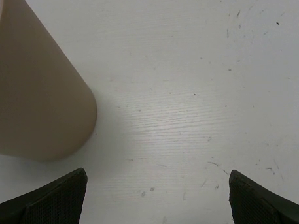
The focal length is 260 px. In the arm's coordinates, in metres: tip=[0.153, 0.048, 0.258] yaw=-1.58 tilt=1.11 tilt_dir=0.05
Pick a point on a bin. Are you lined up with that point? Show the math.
Bin: pixel (24, 104)
Where the gripper would land if it went straight down: (180, 194)
Gap right in the picture ≈ -0.144 m
Gap up in the picture ≈ 0.078 m
Picture right, in the arm's axes = (cos(yaw), sin(yaw)) = (cos(-1.58), sin(-1.58)) = (-0.009, -1.000)
Picture up, in the arm's axes = (-sin(yaw), cos(yaw)) = (1.000, -0.009)
Move = gap right × picture right + gap up × picture up = -0.144 × (-0.009, -1.000) + 0.078 × (1.000, -0.009) = (0.079, 0.143) m
Goal = tip + move = (0.153, 0.048) + (0.079, 0.143) = (0.232, 0.191) m
Distance to move = √(0.079² + 0.143²) = 0.163 m
Lined up (within 0.02 m)? 0.163 ≥ 0.02, so no
